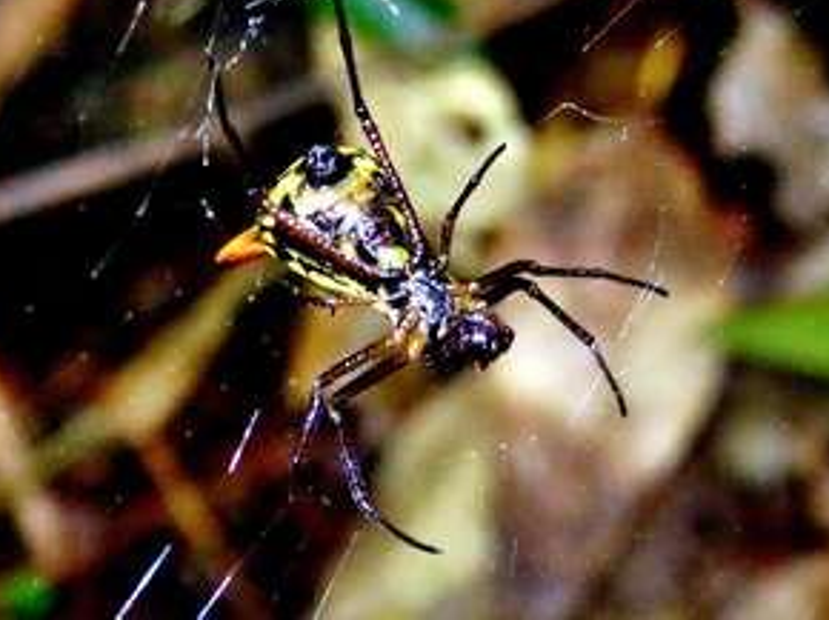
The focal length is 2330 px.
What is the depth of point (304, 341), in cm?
9.9
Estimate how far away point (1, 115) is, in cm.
10.5
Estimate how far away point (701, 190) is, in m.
0.10
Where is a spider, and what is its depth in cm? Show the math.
Pixel: (387, 270)
Edge pixels: (210, 58), (433, 550)
Span in pixels = sqrt((433 - 210)**2 + (550 - 58)**2) = 540 px
Actual span ~ 1.9 cm
Distance from the camera = focal length * actual span / span in pixels = 2330 * 1.9 / 540 = 8.2 cm
